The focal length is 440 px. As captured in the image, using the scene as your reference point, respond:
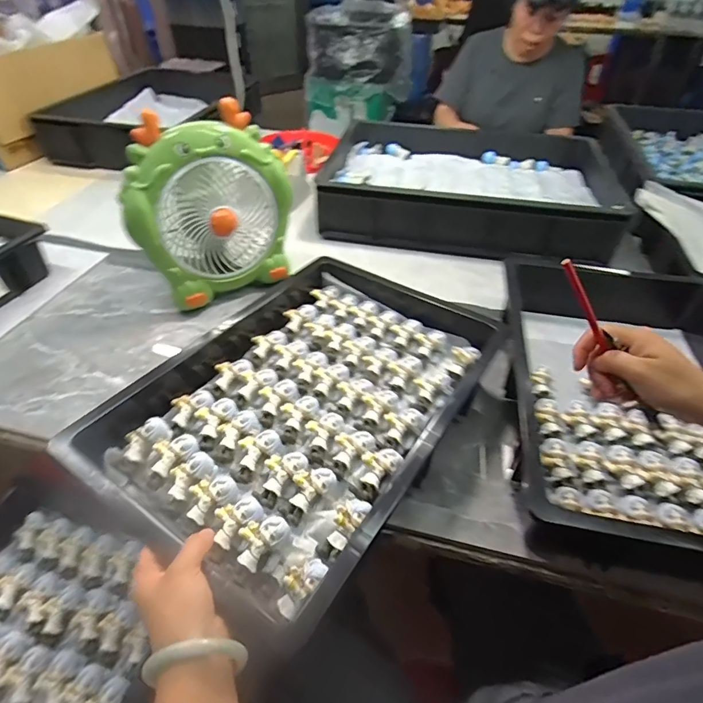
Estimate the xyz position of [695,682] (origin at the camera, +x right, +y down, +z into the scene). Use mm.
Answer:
(189, 181, 239)

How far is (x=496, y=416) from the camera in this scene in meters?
0.568

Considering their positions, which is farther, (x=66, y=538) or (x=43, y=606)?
(x=66, y=538)

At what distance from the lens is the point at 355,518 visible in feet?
1.356

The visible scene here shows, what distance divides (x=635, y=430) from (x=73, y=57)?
1518mm

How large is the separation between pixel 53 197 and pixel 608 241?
1224mm

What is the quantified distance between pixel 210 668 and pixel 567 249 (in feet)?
2.746

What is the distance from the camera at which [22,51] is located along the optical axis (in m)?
1.030

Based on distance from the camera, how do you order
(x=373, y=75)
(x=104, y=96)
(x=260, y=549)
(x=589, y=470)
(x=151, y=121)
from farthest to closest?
(x=373, y=75) > (x=104, y=96) > (x=151, y=121) > (x=589, y=470) > (x=260, y=549)

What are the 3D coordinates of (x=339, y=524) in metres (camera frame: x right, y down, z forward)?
(-0.011, 0.162, 0.408)

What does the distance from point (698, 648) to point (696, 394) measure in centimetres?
17.5

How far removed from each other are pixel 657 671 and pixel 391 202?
753 millimetres

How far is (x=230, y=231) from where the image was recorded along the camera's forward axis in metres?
0.674

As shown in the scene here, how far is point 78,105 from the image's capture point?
126.8 cm

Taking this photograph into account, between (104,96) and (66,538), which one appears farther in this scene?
(104,96)

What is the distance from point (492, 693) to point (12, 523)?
2.076 ft

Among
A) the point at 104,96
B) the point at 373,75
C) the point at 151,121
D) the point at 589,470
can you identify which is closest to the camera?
the point at 589,470

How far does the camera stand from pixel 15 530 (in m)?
0.572

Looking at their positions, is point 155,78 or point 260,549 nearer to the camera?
point 260,549

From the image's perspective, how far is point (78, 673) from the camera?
0.474 metres

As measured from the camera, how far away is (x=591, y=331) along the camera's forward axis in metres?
0.384

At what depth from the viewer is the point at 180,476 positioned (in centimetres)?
43.8

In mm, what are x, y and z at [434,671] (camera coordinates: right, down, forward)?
(114, 441, 601)
